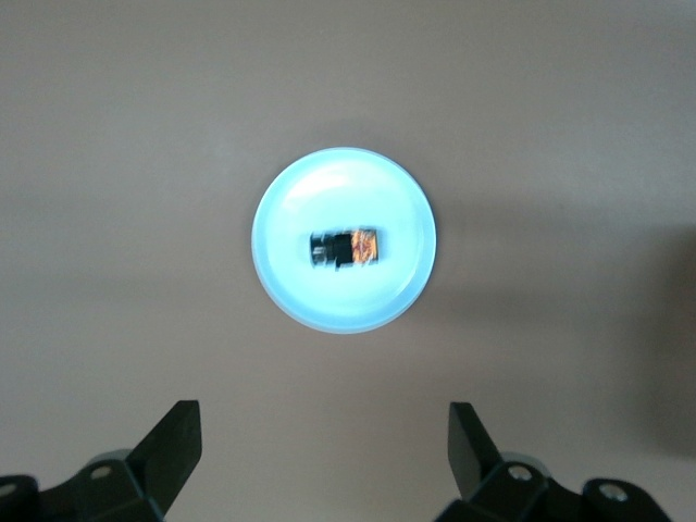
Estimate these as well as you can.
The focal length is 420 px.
Straight-line range from the fingertips to the switch at (348, 248): 0.264 m.
